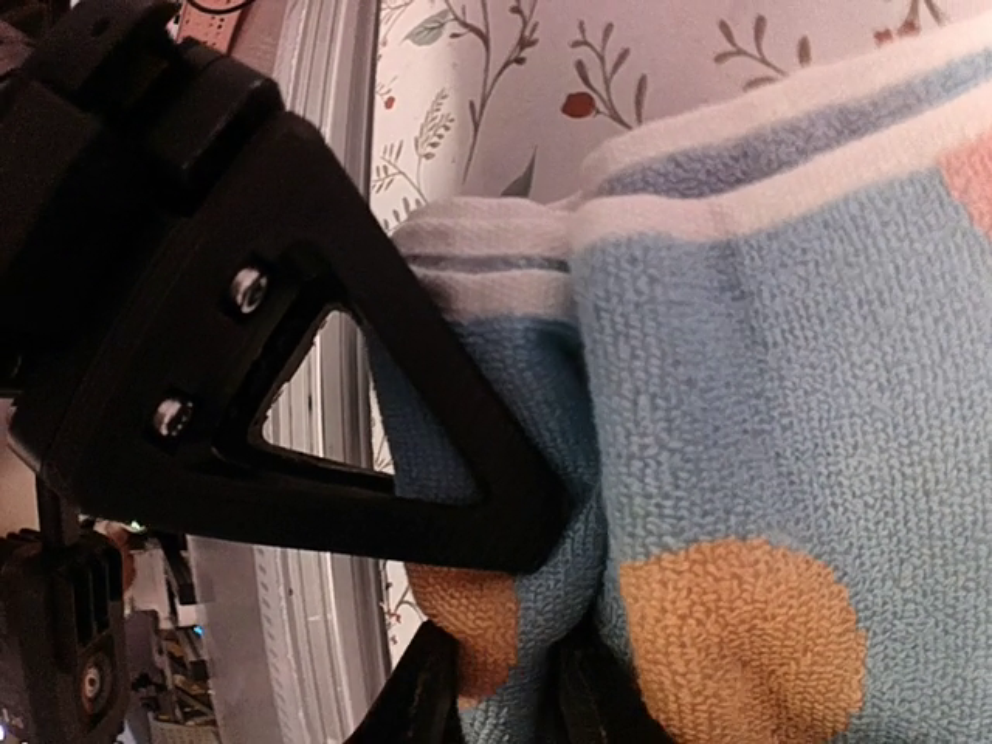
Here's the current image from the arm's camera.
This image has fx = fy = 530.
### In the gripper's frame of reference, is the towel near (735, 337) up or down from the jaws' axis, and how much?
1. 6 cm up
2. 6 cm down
1

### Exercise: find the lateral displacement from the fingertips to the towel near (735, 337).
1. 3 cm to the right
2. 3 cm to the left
1

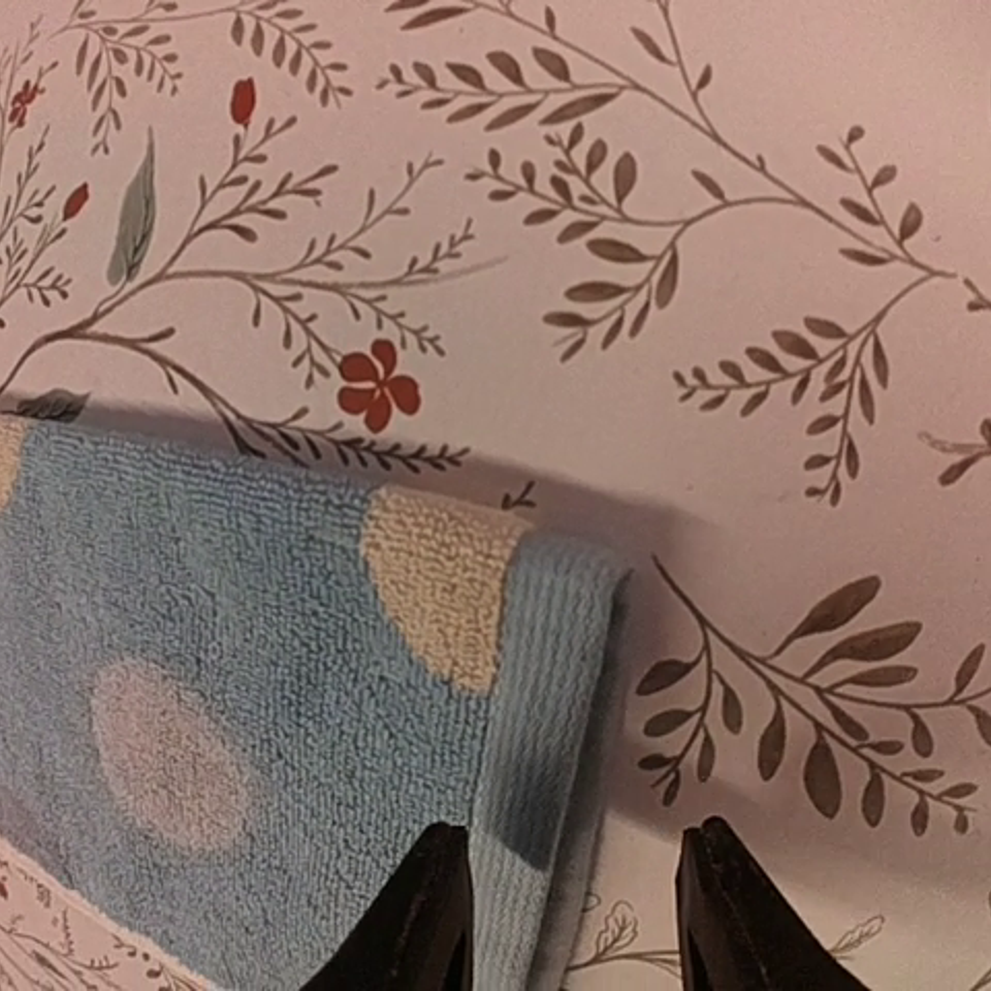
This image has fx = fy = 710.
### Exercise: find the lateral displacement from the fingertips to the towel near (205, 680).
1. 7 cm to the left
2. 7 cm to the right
1

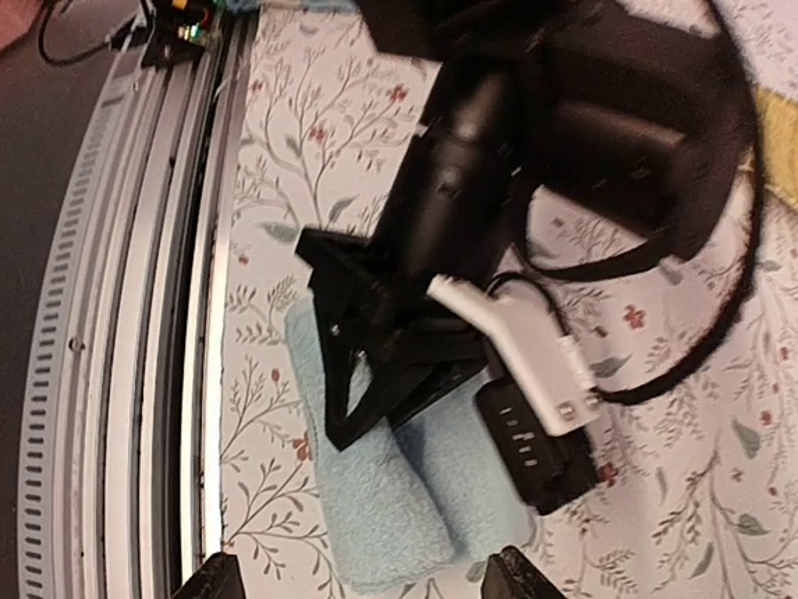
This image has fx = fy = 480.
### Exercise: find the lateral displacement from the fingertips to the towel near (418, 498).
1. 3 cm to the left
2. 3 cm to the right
2

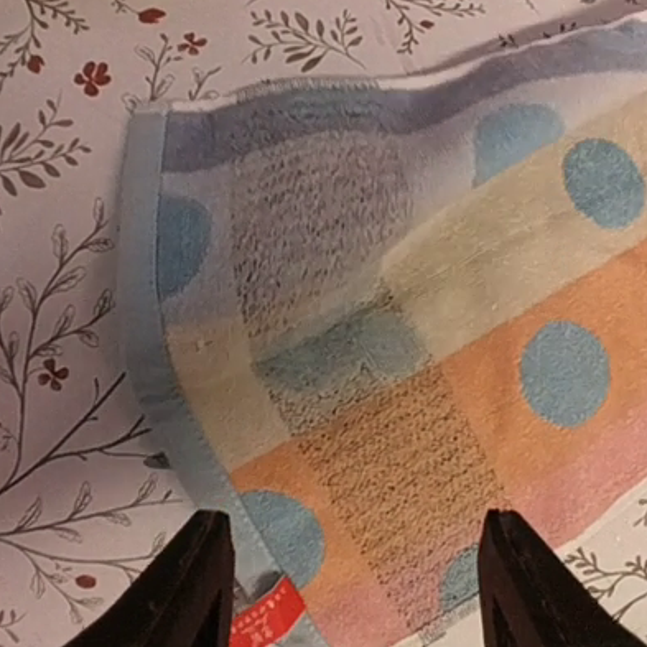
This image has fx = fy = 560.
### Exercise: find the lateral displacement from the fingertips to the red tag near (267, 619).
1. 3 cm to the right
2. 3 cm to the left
2

